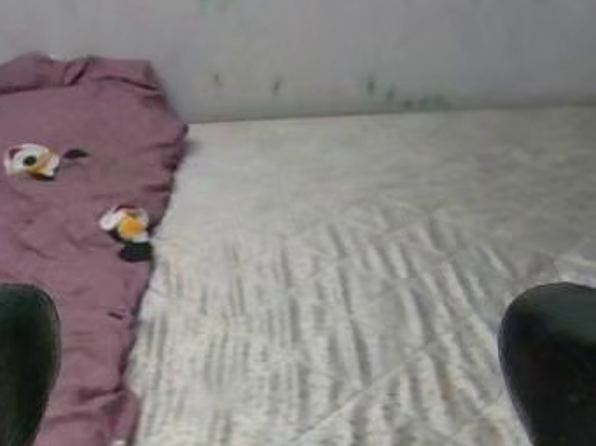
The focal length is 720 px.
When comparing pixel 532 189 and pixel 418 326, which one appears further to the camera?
pixel 532 189

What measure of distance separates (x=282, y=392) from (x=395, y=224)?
1.218 feet

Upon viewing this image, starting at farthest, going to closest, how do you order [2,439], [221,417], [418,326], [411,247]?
[411,247] > [418,326] > [221,417] > [2,439]

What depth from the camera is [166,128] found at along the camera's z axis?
3.932ft

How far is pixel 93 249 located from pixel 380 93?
71.4cm

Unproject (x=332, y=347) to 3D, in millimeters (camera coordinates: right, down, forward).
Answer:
(35, 127, 723)

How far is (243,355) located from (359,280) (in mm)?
189

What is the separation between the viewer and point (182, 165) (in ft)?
3.89

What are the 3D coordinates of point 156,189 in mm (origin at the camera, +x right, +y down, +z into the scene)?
(-212, -49, 1051)

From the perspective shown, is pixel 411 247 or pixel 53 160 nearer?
pixel 411 247

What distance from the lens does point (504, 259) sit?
87.6 cm

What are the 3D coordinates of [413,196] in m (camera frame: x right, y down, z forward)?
(0.164, -0.036, 1.046)

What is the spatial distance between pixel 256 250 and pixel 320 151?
356 millimetres

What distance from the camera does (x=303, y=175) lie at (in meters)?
1.13

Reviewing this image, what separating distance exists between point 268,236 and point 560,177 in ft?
1.50

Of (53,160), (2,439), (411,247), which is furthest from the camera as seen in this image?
(53,160)

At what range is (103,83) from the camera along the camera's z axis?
1278 mm

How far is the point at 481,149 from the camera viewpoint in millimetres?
1202

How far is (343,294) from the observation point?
0.81m

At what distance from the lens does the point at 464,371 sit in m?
0.68

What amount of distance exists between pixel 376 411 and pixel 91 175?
640 millimetres

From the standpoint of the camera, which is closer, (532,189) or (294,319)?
(294,319)

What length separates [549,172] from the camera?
1108mm
